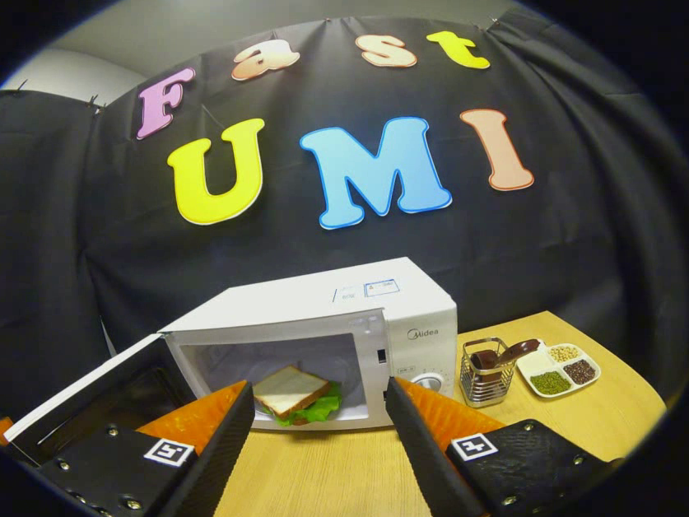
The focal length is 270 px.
Q: What is the distance between the camera and the dark utensil at [486, 369]? In centimeters, please. A rough figure will do. Spell it out.
A: Thirty-three centimetres.
Q: What is the distance between the camera and the white microwave oven at [357, 301]? In centimeters, please. A rough figure will do. Spell it out.
A: Thirty-three centimetres.
Q: What is the distance between the camera and pixel [364, 187]? In centimeters, please. A rough figure will do. Spell it out.
A: Sixty-five centimetres.
Q: What is the distance between the camera and pixel [332, 202]? In centimeters, please. A rough figure will do. Spell it out.
A: Sixty-six centimetres.
Q: What is the distance between the camera and pixel [421, 395]? In centimeters, please. A rough figure will do. Spell it out.
A: Eleven centimetres.
